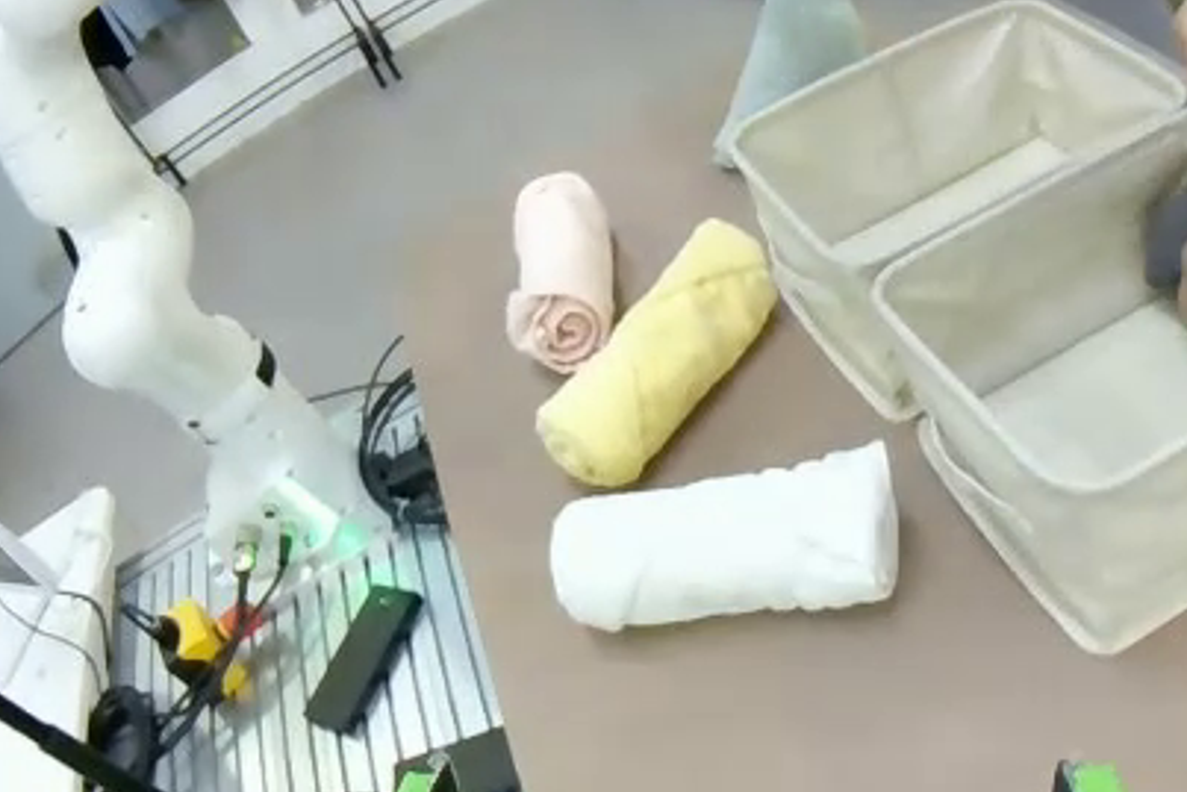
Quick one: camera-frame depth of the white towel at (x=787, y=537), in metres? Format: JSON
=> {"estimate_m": 0.608}
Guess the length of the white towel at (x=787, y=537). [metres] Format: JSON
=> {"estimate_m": 0.212}
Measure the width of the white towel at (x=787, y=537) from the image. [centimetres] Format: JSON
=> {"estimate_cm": 7.9}
